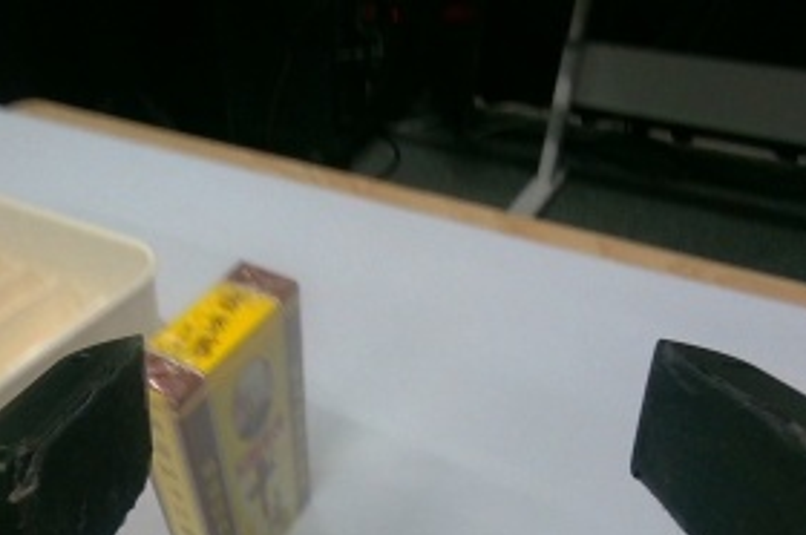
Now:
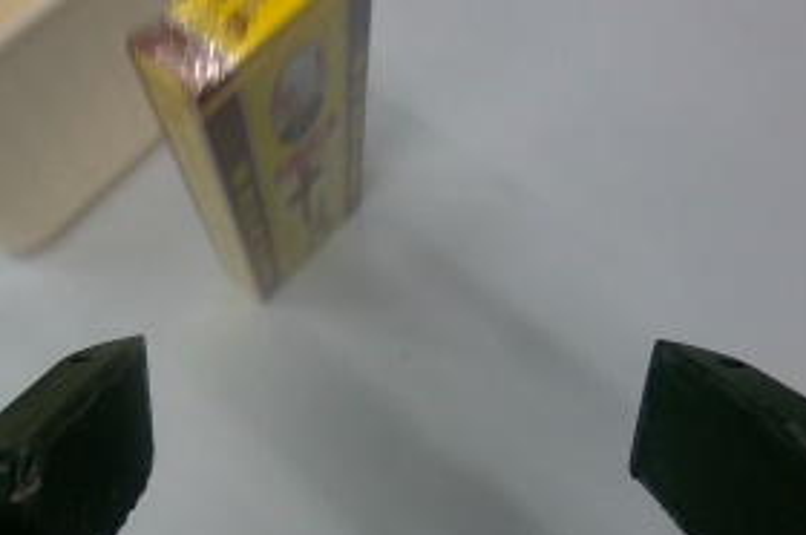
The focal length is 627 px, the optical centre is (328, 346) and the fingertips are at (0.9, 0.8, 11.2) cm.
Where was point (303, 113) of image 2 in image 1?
[257, 413]
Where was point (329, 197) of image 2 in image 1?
[283, 490]
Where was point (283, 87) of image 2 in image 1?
[240, 391]
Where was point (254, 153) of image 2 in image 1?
[220, 449]
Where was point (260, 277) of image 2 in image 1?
out of view
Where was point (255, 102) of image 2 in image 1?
[219, 404]
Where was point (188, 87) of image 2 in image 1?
[168, 394]
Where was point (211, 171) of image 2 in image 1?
[184, 466]
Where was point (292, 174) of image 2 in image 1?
[250, 468]
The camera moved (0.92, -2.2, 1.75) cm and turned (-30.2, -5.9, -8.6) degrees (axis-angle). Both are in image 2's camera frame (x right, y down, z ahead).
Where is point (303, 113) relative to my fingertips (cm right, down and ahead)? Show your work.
Match in image 1: (257, 413)
Lens distortion: small
With the camera's turn undone = (257, 413) rotated by (30.2, 5.9, 8.6) degrees = (336, 60)
Parallax in y = 60 - 113 = -53 px
Pixels from centre = 60 - 346 = -286 px
Depth = (focal length * move down - pixels from centre * move ahead) / parallax = (627 * (-2.2) - (-286) * 1.75) / (-53) = (-1379.4 - (-500.5)) / (-53) = -878.9 / (-53) = 16.6 cm
Right of the camera = (x - centre x) * depth / focal length = (303 - 328) * 16.6 / 627 = -0.7 cm
Down from the camera = (y - centre y) * depth / focal length = (113 - 346) * 16.6 / 627 = -6.2 cm
From the fingertips = (right, down, depth) - fingertips = (-0.7, -6.2, 16.6) - (0.9, 0.8, 11.2) = (-1.6, -7.0, 5.4) cm
If I closed now, would that point be between the fingertips? no
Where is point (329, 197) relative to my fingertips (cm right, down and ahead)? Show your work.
Match in image 1: (283, 490)
Lens distortion: small
With the camera's turn undone = (283, 490) rotated by (30.2, 5.9, 8.6) degrees = (353, 149)
Parallax in y = 149 - 197 = -48 px
Pixels from centre = 149 - 346 = -197 px
Depth = (focal length * move down - pixels from centre * move ahead) / parallax = (627 * (-2.2) - (-197) * 1.75) / (-48) = (-1379.4 - (-344.75)) / (-48) = -1034.65 / (-48) = 21.6 cm
Right of the camera = (x - centre x) * depth / focal length = (329 - 328) * 21.6 / 627 = 0.0 cm
Down from the camera = (y - centre y) * depth / focal length = (197 - 346) * 21.6 / 627 = -5.1 cm
From the fingertips = (right, down, depth) - fingertips = (0.0, -5.1, 21.6) - (0.9, 0.8, 11.2) = (-0.9, -5.9, 10.4) cm
If I closed now, would that point be between the fingertips? no
